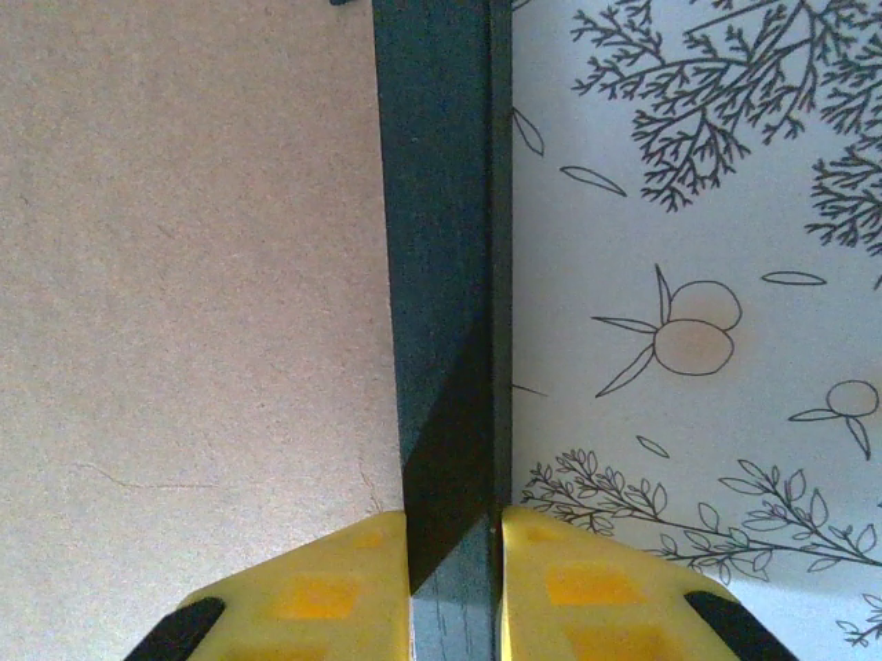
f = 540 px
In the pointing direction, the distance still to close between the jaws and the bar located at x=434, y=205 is 11 mm.
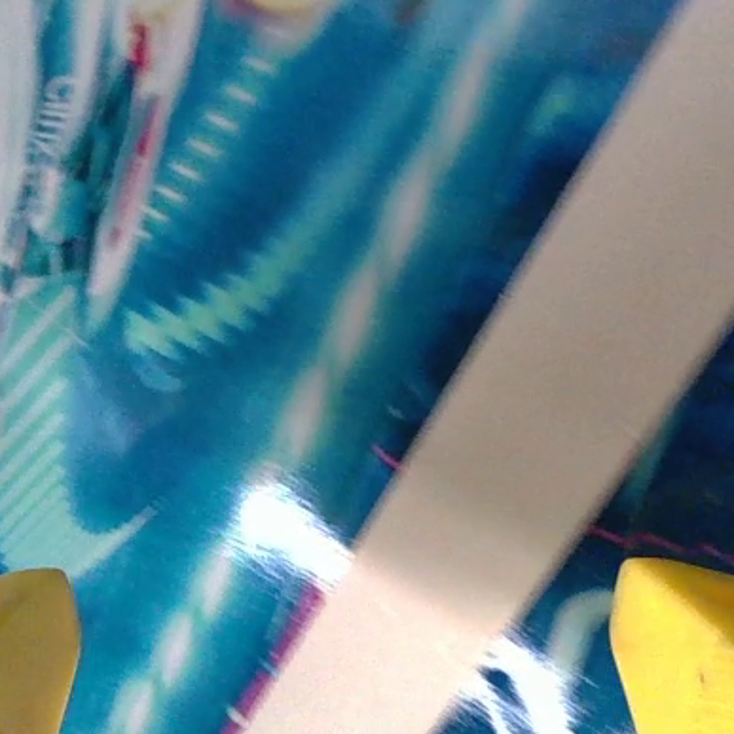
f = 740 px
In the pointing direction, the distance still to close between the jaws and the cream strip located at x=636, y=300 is 17 mm.
